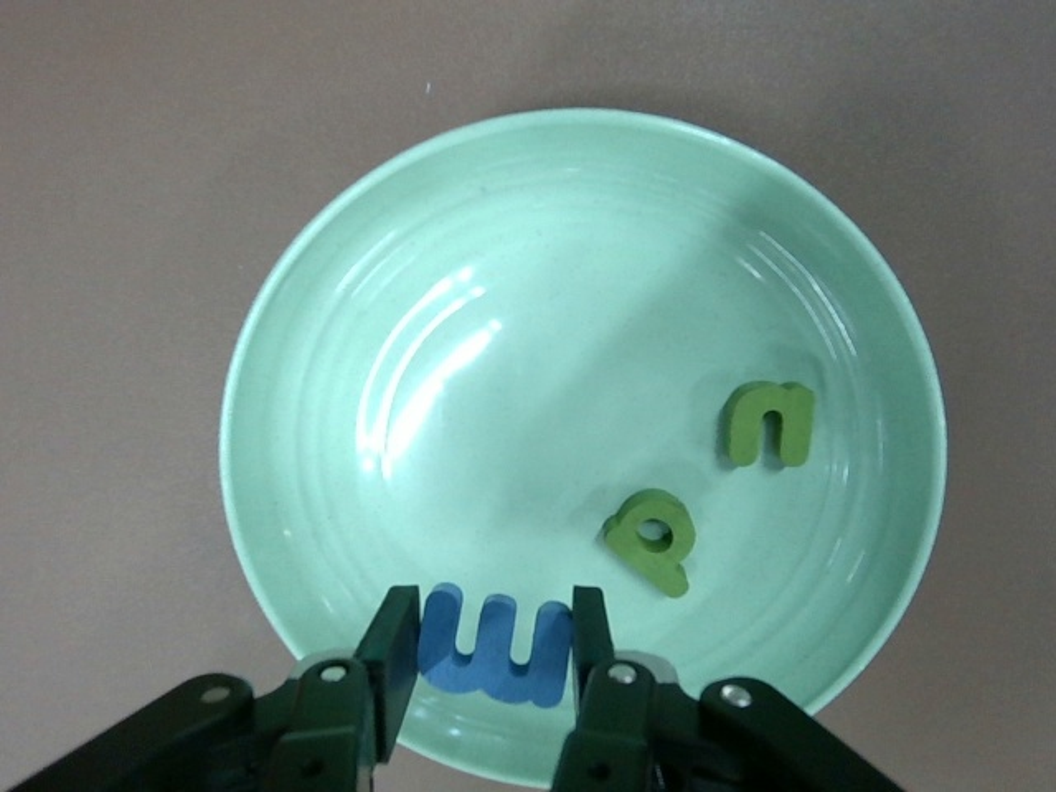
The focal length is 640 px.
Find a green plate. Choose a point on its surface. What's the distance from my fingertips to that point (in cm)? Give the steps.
Where the fingertips would meet: pixel (493, 644), depth ~ 16.4 cm
Green plate: pixel (330, 330), depth ~ 18.8 cm
Ahead = object depth - fingertip depth = 18.8 - 16.4 = 2.4 cm
Right of the fingertips ~ -4.9 cm
Down from the fingertips ~ -8.3 cm
Total distance = sqrt(ahead**2 + right**2 + down**2) = sqrt(2.4**2 + (-4.9)**2 + (-8.3)**2) = 9.9 cm
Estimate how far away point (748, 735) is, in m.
0.098
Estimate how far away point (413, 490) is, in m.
0.204
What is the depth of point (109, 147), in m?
0.188
